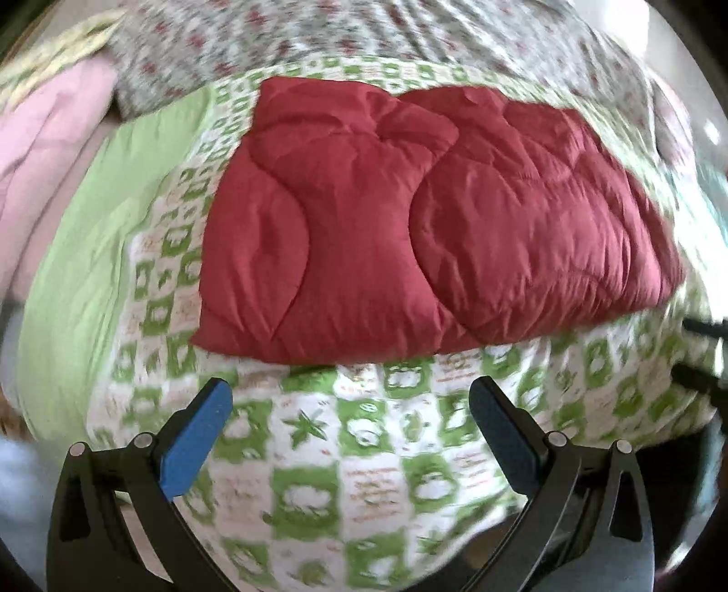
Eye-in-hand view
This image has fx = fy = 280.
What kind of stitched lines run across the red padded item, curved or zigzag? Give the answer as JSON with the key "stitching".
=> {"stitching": "curved"}
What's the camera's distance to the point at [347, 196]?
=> 17.0 cm, roughly.
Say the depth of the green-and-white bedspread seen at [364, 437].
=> Maybe 16.1 cm.
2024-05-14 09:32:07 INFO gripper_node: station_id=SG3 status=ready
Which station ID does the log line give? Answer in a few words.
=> Station ID SG3
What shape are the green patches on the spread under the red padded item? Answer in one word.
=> Square
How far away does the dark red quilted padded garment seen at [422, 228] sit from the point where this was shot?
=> The camera is 15.9 cm from the dark red quilted padded garment seen at [422, 228].
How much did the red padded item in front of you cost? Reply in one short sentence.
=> I can't tell its price from the photo.
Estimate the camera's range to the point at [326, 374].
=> I'd say 19.1 cm.
